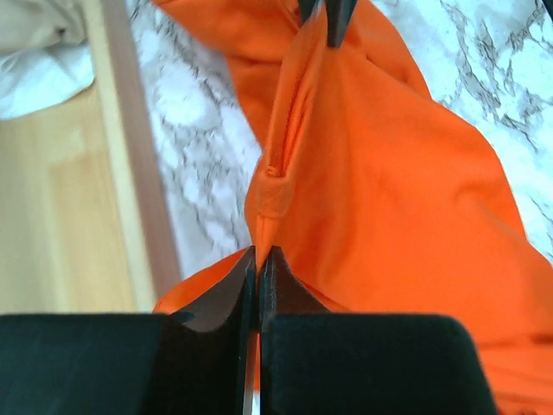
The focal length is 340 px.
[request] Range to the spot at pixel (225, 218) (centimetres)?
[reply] about 28.4 centimetres
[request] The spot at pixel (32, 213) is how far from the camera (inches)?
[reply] about 11.4 inches
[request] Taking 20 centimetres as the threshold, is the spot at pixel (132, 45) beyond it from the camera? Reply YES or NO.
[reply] YES
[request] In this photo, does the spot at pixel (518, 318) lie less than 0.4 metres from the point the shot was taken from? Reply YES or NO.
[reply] YES
